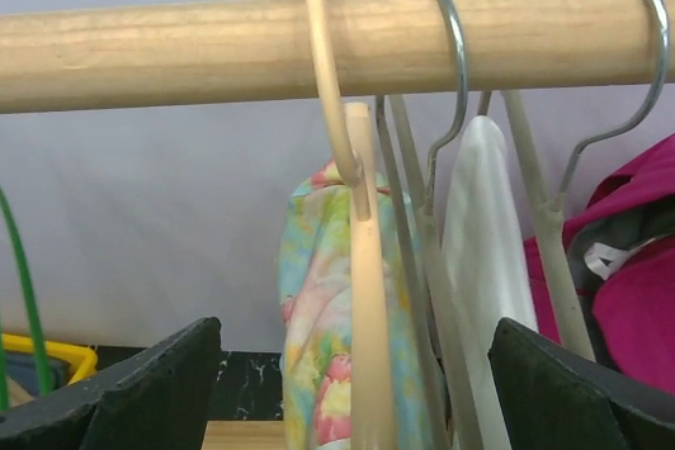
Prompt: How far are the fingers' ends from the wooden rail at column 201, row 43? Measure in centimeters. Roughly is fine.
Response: roughly 9 centimeters

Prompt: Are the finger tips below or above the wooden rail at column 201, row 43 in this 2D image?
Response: below

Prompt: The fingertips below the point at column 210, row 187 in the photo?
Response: yes

